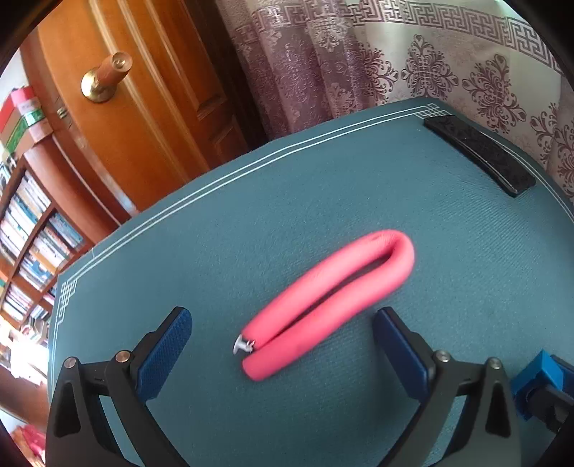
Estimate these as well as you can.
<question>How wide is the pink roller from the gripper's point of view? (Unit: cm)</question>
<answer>The estimated width of the pink roller is 3.2 cm.</answer>
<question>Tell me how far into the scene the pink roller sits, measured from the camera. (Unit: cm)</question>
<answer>In this image, the depth of the pink roller is roughly 10.0 cm.</answer>
